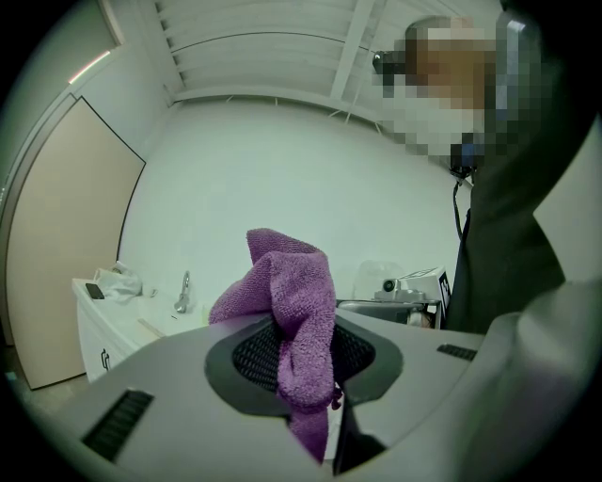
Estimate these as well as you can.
1. What's the range from the camera to the point at (379, 250)? Answer in inches. No need to be exact. Return JSON.
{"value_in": 37}
2. Camera distance of the point at (404, 153)? Answer in inches. No need to be exact. Return JSON.
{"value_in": 48}
3. Guess how far the point at (356, 265) is from the lens. Answer in inches. No need to be exact. Return JSON.
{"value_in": 35}
